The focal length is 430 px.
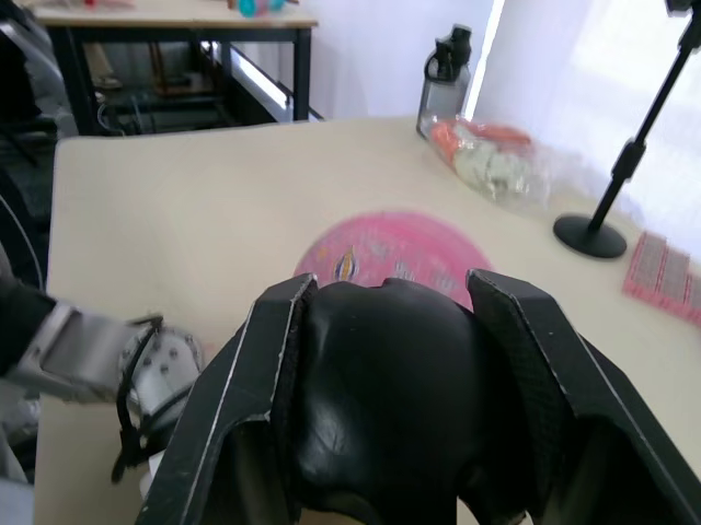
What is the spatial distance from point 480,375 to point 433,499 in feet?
0.066

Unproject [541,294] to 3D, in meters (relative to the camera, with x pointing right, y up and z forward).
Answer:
(0.033, -0.006, 0.073)

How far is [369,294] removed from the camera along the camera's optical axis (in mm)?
82

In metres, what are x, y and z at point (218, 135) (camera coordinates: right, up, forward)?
(-0.248, 0.236, 0.798)

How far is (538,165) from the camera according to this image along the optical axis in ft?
2.216

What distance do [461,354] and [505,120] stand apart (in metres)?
1.002

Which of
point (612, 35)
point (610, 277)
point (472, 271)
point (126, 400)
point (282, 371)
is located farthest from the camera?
point (612, 35)

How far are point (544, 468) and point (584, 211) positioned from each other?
732 millimetres

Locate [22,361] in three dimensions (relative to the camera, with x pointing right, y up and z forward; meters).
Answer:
(-0.203, -0.062, 0.262)

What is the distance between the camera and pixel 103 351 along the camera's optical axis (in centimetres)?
29.4

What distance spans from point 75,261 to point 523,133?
722 mm

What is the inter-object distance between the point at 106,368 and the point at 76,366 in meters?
0.018

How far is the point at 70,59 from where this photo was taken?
4.090 ft

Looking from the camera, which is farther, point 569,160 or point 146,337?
point 569,160

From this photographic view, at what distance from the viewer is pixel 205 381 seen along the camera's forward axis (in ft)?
0.205

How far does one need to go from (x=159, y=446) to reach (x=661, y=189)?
31.05 inches

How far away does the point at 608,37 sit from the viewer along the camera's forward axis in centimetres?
73.1

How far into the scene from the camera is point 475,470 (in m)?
0.062

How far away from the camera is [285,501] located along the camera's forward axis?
6.2 cm

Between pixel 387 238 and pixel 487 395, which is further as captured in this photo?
pixel 387 238

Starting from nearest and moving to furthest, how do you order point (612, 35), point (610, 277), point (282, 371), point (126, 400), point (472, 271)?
point (282, 371) → point (472, 271) → point (126, 400) → point (610, 277) → point (612, 35)

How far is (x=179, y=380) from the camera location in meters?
0.291

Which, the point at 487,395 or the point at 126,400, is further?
the point at 126,400
